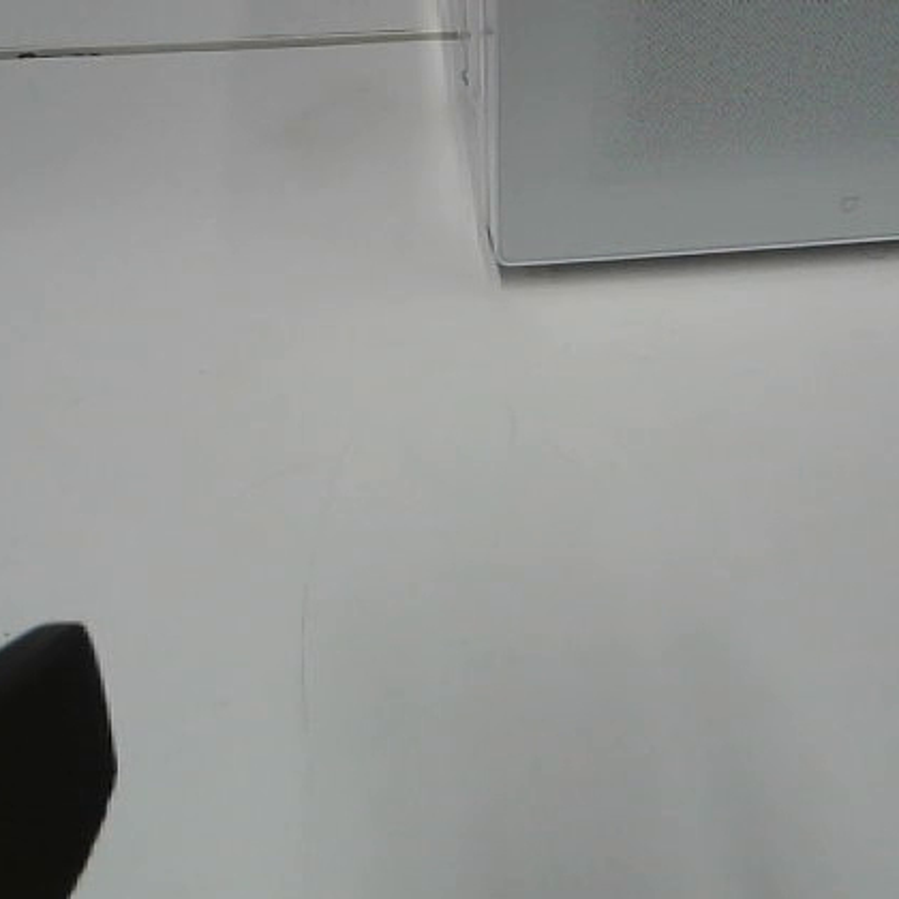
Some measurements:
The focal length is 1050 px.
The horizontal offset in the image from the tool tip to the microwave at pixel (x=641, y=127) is 2.4 inches right.
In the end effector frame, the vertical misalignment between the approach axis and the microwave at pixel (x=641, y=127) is 1.8 inches up.
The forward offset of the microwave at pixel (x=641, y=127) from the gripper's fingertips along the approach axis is 15.9 inches.
